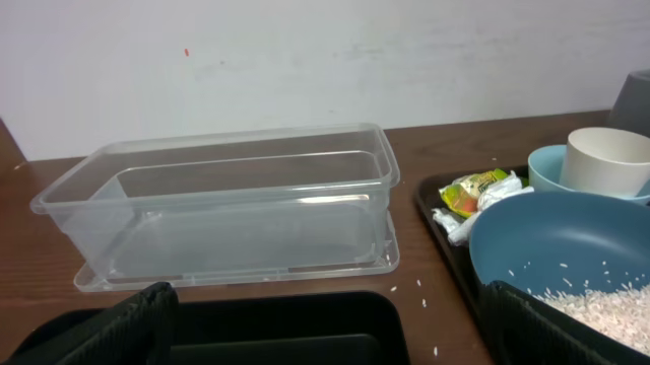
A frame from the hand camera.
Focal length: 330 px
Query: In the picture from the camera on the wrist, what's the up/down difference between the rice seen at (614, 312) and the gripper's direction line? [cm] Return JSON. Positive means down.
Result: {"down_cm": 12.9}
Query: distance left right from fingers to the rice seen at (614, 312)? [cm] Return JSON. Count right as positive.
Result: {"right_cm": 22.4}
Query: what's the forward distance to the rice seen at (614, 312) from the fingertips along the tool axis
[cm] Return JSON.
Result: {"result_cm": 11.3}
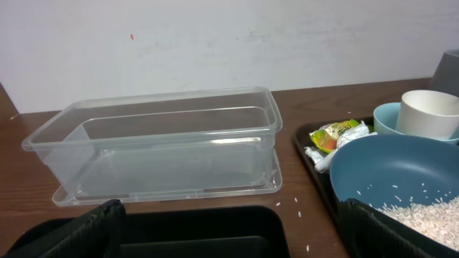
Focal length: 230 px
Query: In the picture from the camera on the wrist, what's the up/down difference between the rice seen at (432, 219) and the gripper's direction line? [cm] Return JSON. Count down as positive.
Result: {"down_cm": 12.9}
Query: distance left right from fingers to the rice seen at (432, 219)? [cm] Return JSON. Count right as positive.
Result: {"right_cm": 22.3}
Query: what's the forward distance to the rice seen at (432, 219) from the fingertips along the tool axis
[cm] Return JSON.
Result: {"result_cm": 11.5}
